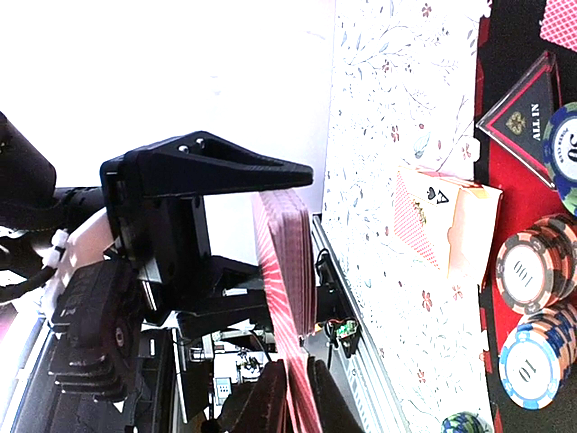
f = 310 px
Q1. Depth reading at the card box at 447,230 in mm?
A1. Roughly 180 mm

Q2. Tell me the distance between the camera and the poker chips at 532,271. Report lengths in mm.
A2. Roughly 109 mm

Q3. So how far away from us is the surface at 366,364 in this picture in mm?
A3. Roughly 384 mm

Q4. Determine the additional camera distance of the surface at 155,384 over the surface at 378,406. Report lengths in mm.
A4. Roughly 3903 mm

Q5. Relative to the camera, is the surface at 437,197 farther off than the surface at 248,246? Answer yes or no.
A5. No

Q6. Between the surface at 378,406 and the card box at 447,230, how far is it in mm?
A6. Roughly 286 mm

